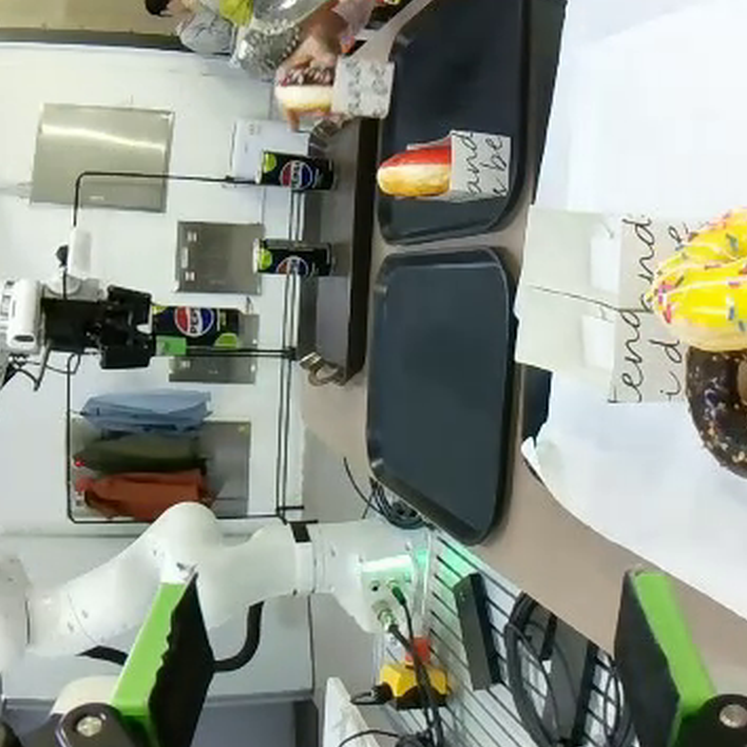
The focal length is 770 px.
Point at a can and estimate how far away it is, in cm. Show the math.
Position in the image: (283, 167)
Edges: (262, 167), (331, 178)
Apparent size = sqrt((331 - 262)**2 + (178 - 167)**2) = 70 px
True size ~ 9.6 cm
Distance = focal length * true size / apparent size = 770 * 9.6 / 70 = 105.6 cm
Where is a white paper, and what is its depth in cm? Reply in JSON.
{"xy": [710, 93], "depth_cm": 36.7}
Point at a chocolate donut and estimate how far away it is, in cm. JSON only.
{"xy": [741, 431], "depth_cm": 32.2}
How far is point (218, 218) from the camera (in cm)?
464.8
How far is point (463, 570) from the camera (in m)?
0.981
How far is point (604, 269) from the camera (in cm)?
39.8
